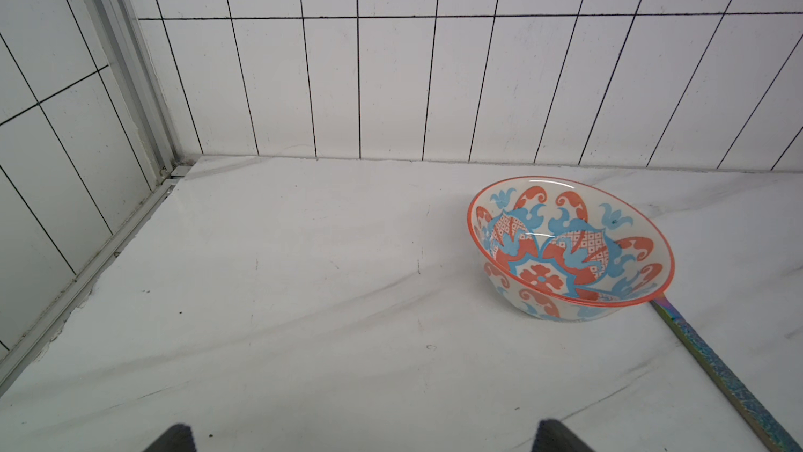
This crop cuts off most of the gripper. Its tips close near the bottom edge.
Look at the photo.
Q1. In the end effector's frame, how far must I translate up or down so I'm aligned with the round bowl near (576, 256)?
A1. Down: 4.9 cm.

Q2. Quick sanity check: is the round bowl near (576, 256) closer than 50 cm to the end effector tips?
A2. Yes.

